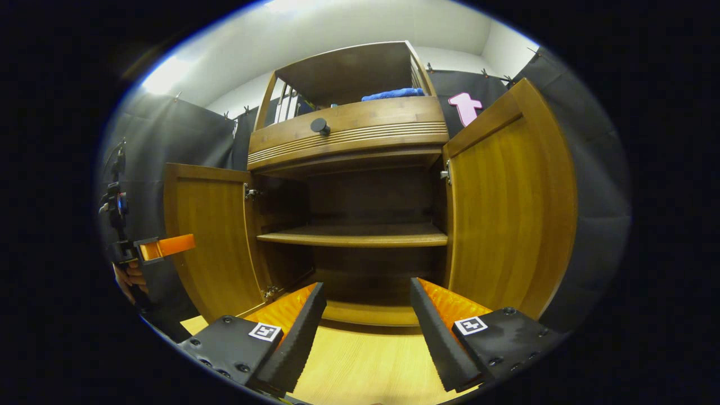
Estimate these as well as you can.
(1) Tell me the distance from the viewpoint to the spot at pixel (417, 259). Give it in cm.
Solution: Its depth is about 71.4 cm.
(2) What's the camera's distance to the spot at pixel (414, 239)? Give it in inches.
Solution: The camera is 15.3 in from the spot at pixel (414, 239).
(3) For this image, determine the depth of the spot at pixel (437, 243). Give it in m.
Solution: It's about 0.360 m away.
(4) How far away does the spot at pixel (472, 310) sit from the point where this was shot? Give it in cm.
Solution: The spot at pixel (472, 310) sits about 8.0 cm away.
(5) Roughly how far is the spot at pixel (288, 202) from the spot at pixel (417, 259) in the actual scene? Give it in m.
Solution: 0.595 m
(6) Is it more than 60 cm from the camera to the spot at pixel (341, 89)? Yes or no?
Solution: Yes
